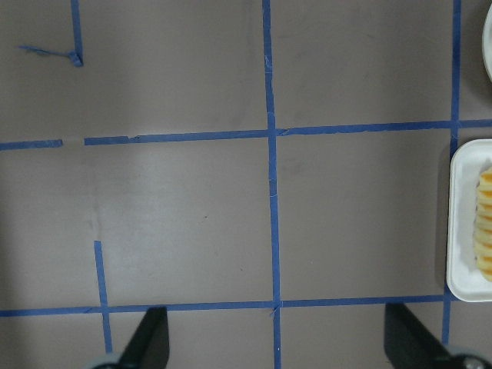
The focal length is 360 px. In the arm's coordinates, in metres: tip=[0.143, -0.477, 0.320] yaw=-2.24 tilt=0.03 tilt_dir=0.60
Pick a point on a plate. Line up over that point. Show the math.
Plate: pixel (472, 159)
Spot straight below the gripper: (265, 207)
Error right in the picture ≈ 0.276 m
Error up in the picture ≈ 0.061 m
Picture right, in the arm's axes = (cos(yaw), sin(yaw)) = (cos(-2.24), sin(-2.24)) = (-0.620, -0.784)
Picture up, in the arm's axes = (-sin(yaw), cos(yaw)) = (0.784, -0.620)
Move = error right * picture right + error up * picture up = 0.276 * (-0.620, -0.784) + 0.061 * (0.784, -0.620) = (-0.123, -0.254) m
Goal = tip + move = (0.143, -0.477) + (-0.123, -0.254) = (0.020, -0.731) m
Distance to move = sqrt((-0.123)^2 + (-0.254)^2) = 0.282 m
Lined up before moving (within 0.02 m)? 0.282 >= 0.02, so no
